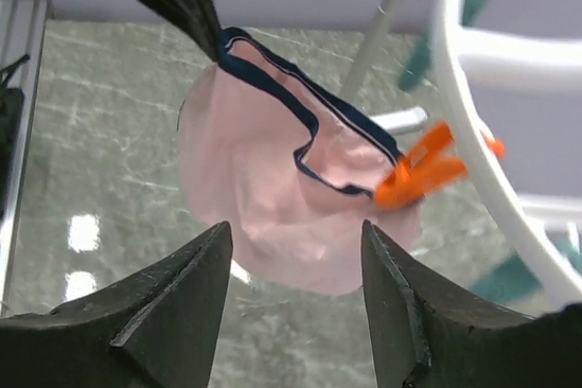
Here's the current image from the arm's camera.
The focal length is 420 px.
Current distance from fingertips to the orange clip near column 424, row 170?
10.9 centimeters
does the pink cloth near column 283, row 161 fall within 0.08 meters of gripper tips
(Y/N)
N
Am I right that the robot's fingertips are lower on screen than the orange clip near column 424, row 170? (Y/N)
Y
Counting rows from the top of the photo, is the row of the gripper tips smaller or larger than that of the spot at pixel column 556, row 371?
smaller
